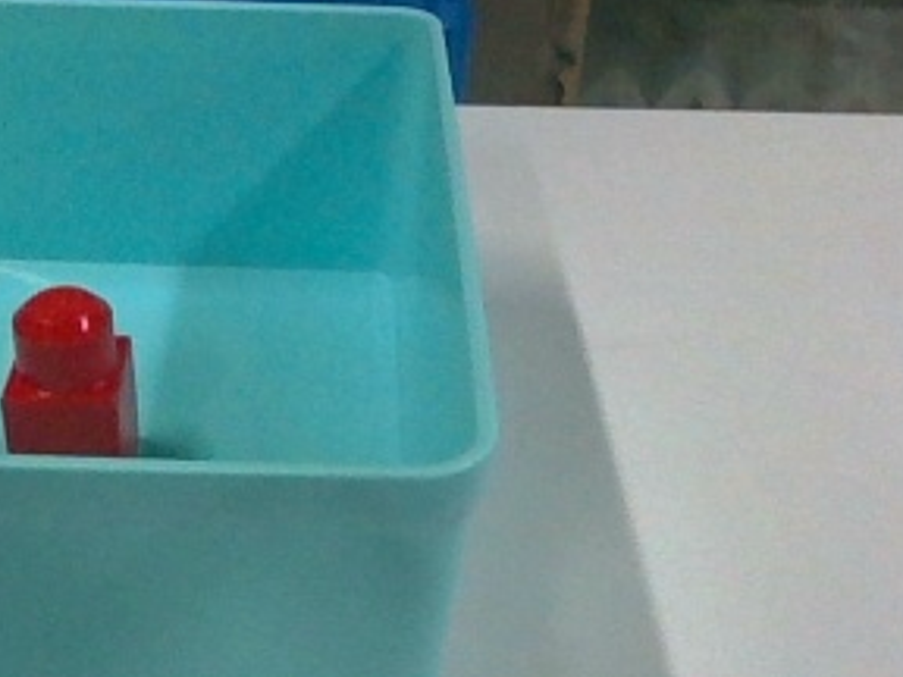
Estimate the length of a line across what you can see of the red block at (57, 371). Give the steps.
True size ≈ 3.1 cm
Opposite edges: (10, 371), (133, 371)
Size in the image = 133 - 10 = 123 px
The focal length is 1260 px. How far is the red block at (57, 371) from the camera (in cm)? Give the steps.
Depth = focal length × true size / size in the image = 1260 × 3.1 / 123 = 31.8 cm
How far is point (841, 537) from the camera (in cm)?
34.9
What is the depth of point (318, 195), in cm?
43.1
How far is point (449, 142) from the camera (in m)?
0.319
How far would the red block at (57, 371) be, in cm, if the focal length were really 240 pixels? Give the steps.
Depth = focal length × true size / size in the image = 240 × 3.1 / 123 = 6.0 cm
